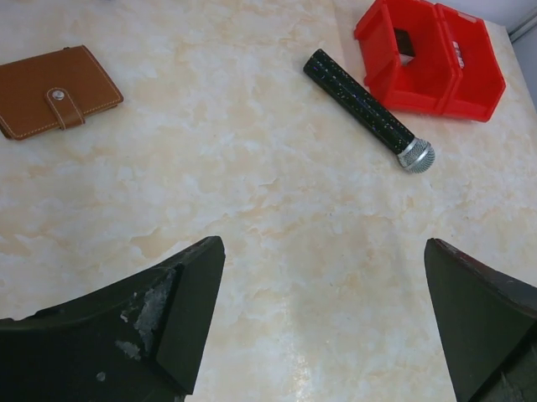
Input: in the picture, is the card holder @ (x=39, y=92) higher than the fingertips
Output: yes
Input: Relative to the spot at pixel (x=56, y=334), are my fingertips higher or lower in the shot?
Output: higher
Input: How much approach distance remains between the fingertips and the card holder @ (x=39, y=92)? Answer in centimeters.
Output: 21.8
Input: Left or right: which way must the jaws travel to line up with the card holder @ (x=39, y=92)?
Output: left
